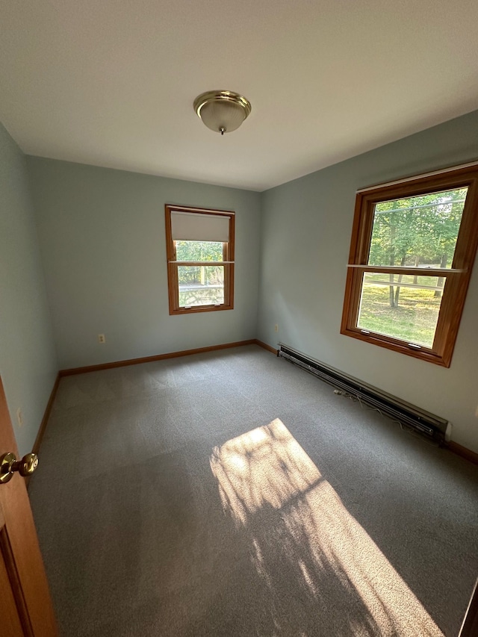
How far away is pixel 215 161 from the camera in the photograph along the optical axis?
101 inches

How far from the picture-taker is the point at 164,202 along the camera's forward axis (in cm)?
309

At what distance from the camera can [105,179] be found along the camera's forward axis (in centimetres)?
275

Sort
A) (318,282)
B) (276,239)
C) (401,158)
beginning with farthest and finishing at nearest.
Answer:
(276,239) → (318,282) → (401,158)

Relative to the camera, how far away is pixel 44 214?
2.57m

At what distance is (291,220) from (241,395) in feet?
7.26

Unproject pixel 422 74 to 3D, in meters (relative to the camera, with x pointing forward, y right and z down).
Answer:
(1.31, 0.96, -1.28)

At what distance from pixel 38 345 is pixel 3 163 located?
1.42 m

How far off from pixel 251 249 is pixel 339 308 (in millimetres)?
1692

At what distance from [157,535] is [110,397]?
5.13ft

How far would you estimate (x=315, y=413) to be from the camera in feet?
7.66

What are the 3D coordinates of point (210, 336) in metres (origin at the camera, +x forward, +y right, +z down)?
(3.82, -0.43, 0.27)

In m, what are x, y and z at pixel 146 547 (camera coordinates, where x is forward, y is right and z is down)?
(1.24, -0.46, 1.13)

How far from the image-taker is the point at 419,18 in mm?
1021

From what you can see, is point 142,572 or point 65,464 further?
point 65,464

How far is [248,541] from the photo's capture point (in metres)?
1.28

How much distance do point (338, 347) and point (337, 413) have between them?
0.73 m

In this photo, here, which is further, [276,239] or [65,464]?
[276,239]

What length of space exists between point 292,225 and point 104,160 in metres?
2.18

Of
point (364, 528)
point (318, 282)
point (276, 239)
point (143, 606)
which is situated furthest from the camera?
point (276, 239)

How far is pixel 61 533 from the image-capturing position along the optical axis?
1.29 meters

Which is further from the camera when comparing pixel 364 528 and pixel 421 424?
pixel 421 424

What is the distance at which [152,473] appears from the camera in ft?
5.49
